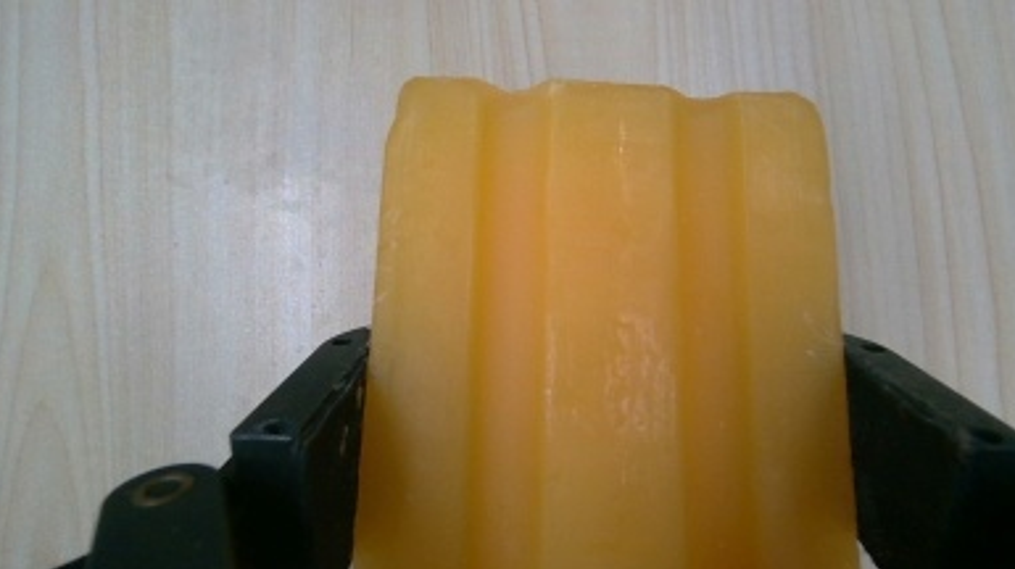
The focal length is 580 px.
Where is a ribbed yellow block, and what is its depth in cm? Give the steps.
Location: (607, 454)
Endpoints: (373, 355), (839, 355)
Size in pixels = 839 - 373 = 466 px
True size ~ 6.7 cm
Depth = focal length * true size / size in pixels = 580 * 6.7 / 466 = 8.3 cm
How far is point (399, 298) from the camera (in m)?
0.08
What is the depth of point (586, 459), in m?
0.08
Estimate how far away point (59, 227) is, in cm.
17.6
